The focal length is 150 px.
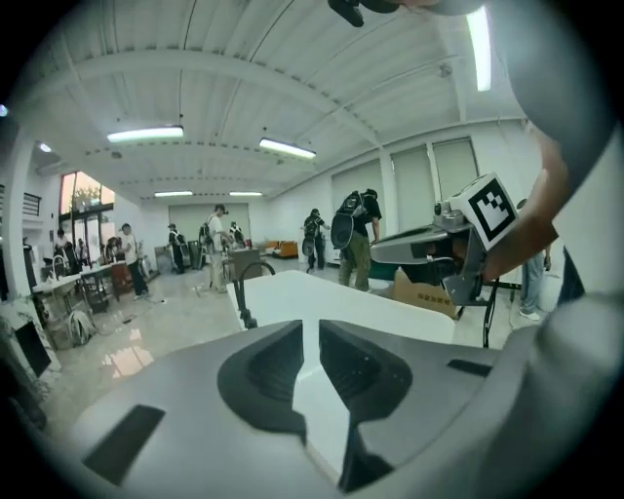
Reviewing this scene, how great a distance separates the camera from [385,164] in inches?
112.74

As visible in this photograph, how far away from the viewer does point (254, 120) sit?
196.9 centimetres

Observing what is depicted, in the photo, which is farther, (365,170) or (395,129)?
(365,170)

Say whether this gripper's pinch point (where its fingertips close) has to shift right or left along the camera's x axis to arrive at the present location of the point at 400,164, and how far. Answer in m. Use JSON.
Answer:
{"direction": "right", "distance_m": 1.970}

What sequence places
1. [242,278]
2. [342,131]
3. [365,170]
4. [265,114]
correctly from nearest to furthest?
[242,278] < [265,114] < [342,131] < [365,170]

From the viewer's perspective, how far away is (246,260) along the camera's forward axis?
2441 mm

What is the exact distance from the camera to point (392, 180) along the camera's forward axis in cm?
285.1

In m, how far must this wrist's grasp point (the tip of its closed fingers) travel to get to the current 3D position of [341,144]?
3.960

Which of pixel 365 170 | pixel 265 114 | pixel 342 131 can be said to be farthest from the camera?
pixel 365 170

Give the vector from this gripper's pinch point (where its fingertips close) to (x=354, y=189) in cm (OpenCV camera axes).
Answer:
(117.9, -167.5, 361.5)

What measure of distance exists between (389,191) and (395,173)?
43.2 cm

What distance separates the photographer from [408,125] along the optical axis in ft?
6.859

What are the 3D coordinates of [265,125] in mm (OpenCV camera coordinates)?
(-808, -2268, 2158)

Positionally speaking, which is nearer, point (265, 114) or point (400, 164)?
point (265, 114)

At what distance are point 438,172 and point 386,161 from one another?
114.2cm

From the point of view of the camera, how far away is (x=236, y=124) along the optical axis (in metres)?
1.958

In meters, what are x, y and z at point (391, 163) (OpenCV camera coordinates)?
(1.807, -1.929, 2.774)

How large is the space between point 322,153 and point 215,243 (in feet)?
10.887

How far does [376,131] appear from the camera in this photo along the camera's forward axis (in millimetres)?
2472

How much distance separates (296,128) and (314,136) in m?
0.491

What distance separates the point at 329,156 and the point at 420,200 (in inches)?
101.86

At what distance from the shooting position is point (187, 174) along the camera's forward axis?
329.6cm

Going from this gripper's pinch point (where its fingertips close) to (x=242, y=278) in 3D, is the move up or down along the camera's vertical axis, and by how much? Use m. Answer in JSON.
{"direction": "down", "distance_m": 0.090}

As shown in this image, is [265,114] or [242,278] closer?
[242,278]

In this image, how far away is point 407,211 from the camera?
282.6 cm

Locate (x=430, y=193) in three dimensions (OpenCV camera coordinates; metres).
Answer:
(2.419, -1.135, 2.389)

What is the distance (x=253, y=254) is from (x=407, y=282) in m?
2.373
